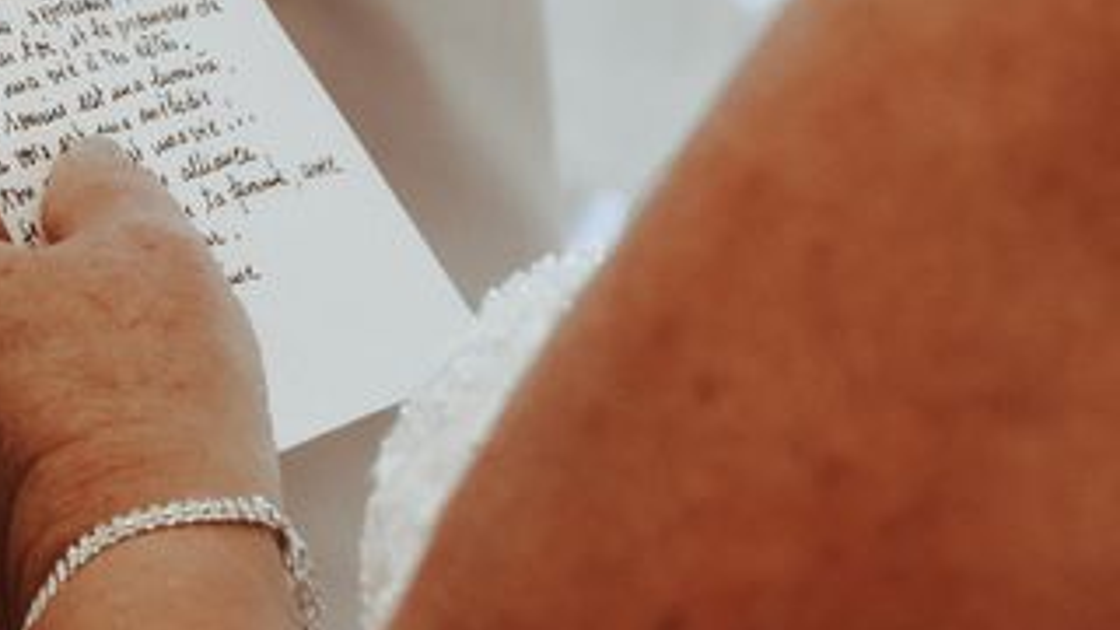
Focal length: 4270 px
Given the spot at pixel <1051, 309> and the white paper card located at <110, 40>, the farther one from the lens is the white paper card located at <110, 40>.
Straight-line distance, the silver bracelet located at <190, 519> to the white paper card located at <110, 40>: 0.153 metres.
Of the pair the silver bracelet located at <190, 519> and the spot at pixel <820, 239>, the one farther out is the silver bracelet located at <190, 519>.
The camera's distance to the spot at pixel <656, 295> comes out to 0.742 metres.
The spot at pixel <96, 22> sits 1.027 metres from the camera.
